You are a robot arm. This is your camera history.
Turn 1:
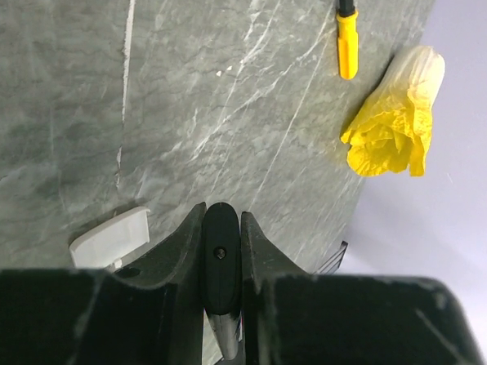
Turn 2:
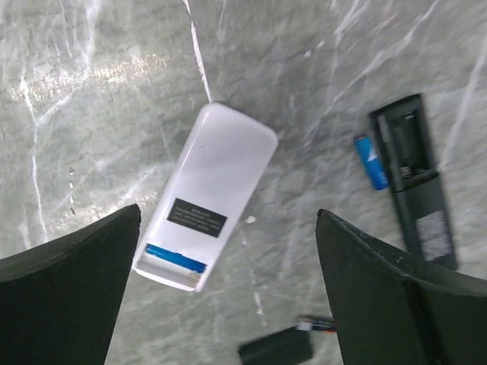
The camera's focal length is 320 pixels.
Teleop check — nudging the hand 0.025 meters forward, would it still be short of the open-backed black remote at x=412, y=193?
Yep.
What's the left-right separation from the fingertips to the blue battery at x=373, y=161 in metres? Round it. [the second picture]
Right 0.10 meters.
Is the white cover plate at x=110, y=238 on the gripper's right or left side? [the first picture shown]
Left.
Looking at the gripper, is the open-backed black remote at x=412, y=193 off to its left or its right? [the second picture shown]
Right.
